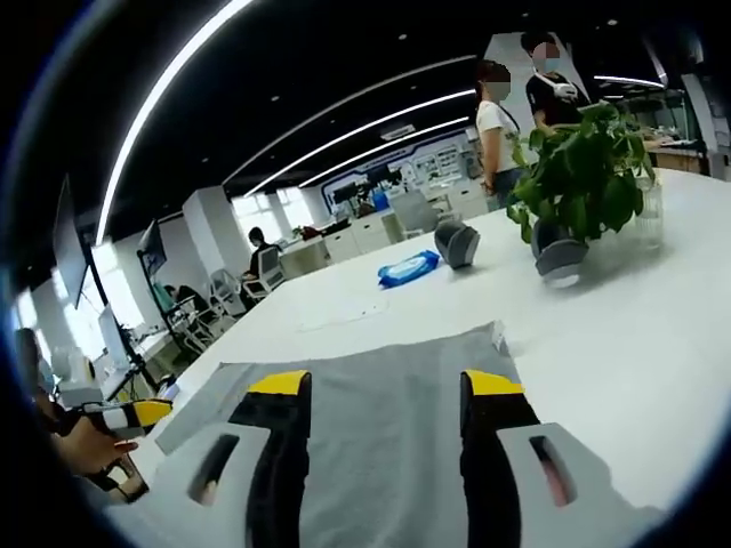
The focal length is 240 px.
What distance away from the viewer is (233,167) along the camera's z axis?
3.679 m

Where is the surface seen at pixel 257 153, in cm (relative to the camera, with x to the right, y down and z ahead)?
(-223.1, -209.9, 371.9)

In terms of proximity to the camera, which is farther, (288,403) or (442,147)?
(442,147)

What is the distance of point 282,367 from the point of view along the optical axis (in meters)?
0.463

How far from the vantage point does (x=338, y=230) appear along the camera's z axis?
9.996 ft

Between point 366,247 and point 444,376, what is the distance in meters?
2.657

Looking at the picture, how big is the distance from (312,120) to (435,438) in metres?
4.432

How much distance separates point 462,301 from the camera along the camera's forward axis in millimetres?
450

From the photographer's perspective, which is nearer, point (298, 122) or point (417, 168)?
point (298, 122)

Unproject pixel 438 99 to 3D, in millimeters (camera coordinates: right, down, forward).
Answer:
(1217, -3415, 3979)

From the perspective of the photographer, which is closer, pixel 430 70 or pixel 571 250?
pixel 571 250

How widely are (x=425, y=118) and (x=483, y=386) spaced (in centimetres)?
630.2

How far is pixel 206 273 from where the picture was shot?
3978 mm

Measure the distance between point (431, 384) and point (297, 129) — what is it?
4.464 metres

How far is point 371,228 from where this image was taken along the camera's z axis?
111.68 inches

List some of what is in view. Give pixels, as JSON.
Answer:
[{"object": "potted plant", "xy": [583, 171]}]

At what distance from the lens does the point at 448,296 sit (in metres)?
0.492

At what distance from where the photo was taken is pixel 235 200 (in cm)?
495.8
